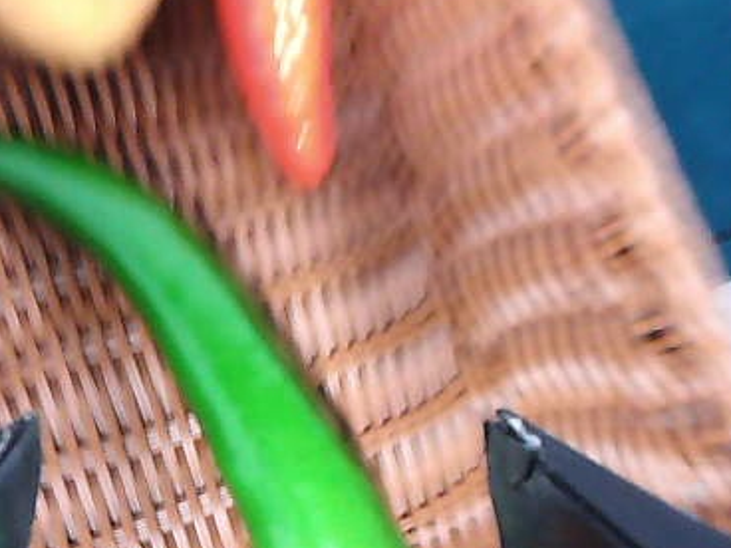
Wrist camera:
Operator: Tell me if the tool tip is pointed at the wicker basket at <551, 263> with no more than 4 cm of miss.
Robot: no
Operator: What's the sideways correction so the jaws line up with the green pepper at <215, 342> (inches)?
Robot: The left-right offset of the green pepper at <215, 342> with respect to the end effector is 0.5 in to the left.
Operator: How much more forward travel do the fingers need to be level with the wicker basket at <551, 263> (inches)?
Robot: Looking down the gripper's axis, the fingertips are behind the wicker basket at <551, 263> by 2.9 in.
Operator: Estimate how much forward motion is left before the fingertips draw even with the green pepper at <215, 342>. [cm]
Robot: Projected onto the approach axis, the distance from the fingertips to the green pepper at <215, 342> comes to 6.8 cm.
